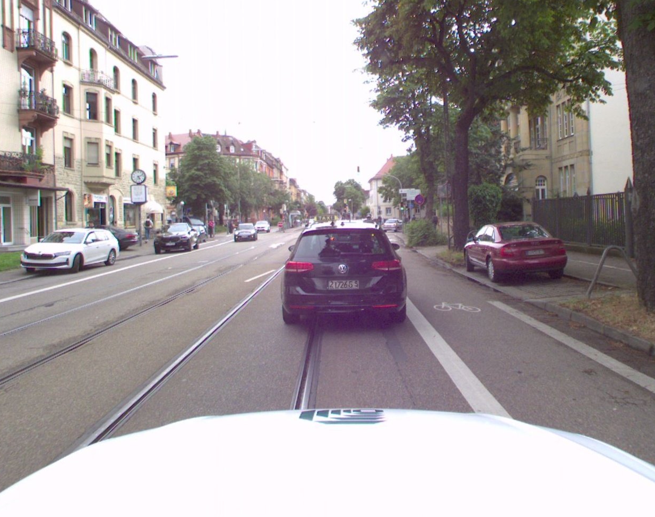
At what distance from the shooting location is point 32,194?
94.4 ft

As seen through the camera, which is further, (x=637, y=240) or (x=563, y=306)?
(x=563, y=306)

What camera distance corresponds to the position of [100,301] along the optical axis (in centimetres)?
1009

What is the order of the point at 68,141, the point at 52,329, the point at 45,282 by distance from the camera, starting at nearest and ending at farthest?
the point at 52,329 → the point at 45,282 → the point at 68,141

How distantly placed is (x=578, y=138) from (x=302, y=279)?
2881 cm

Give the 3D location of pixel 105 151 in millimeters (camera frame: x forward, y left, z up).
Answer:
(36687, 15899, 7671)

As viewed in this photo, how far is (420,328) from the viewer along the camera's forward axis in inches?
276

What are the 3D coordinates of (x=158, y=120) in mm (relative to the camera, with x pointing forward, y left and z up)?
(50435, 16767, 13638)

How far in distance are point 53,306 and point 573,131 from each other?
30.5 metres

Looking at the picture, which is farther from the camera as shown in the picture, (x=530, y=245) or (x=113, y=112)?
(x=113, y=112)

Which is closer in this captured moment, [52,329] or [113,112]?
[52,329]

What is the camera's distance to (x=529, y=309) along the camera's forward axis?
8.74 metres

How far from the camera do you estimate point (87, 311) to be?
9.10 m

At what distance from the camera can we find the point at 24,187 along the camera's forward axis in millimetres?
28578

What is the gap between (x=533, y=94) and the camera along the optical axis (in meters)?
17.2

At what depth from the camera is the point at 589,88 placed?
1613 centimetres

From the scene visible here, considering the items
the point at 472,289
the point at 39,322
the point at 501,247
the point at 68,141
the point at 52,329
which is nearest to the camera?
the point at 52,329

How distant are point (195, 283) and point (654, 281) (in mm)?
9527

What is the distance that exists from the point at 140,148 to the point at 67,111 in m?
12.3

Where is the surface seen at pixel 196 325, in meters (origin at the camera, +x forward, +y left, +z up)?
(7.57, 1.88, -0.93)

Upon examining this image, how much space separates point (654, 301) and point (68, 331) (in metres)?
8.00

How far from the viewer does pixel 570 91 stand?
58.9ft

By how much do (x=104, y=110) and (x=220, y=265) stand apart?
25174 mm
